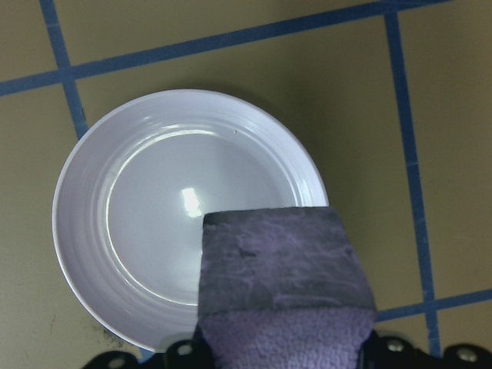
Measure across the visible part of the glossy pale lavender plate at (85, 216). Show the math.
Real span ≈ 18.9 cm
Edge pixels: (74, 293), (265, 112)
Span in pixels = √((265 − 74)² + (293 − 112)²) = 263 px
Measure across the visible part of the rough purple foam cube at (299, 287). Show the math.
Real span ≈ 6.0 cm
Edge pixels: (199, 287), (370, 287)
Span in pixels = 370 − 199 = 171 px
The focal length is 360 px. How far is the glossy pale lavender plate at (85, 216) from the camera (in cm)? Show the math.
Depth = focal length × real span ÷ span in pixels = 360 × 18.9 ÷ 263 = 25.9 cm
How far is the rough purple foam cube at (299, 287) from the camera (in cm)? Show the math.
Depth = focal length × real span ÷ span in pixels = 360 × 6.0 ÷ 171 = 12.6 cm
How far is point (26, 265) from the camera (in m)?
0.281
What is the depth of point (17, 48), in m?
0.254
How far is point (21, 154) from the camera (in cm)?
26.7
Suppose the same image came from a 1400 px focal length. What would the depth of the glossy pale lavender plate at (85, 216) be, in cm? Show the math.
Depth = focal length × real span ÷ span in pixels = 1400 × 18.9 ÷ 263 = 100.6 cm
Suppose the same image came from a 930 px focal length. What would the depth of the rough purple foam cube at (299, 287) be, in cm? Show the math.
Depth = focal length × real span ÷ span in pixels = 930 × 6.0 ÷ 171 = 32.6 cm
